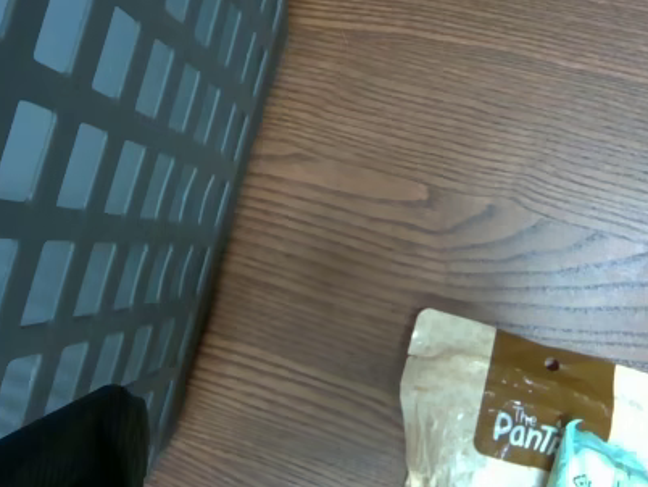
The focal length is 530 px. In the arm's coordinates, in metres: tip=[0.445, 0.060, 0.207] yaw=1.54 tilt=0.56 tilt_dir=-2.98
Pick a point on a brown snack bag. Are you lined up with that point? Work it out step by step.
Brown snack bag: at (494, 387)
Where the gripper would land: (432, 328)
Gap right in the picture ≈ 0.032 m
Gap up in the picture ≈ -0.029 m
Picture right, in the arm's axes = (cos(yaw), sin(yaw)) = (cos(1.54), sin(1.54)) = (0.031, 1.000)
Picture up, in the arm's axes = (-sin(yaw), cos(yaw)) = (-1.000, 0.031)
Move = gap right × picture right + gap up × picture up = 0.032 × (0.031, 1.000) + (-0.029) × (-1.000, 0.031) = (0.030, 0.031) m
Target = tip + move = (0.445, 0.060) + (0.030, 0.031) = (0.475, 0.091) m
Distance to move = √(0.030² + 0.031²) = 0.043 m
Lined up (within 0.02 m)? 0.043 ≥ 0.02, so no
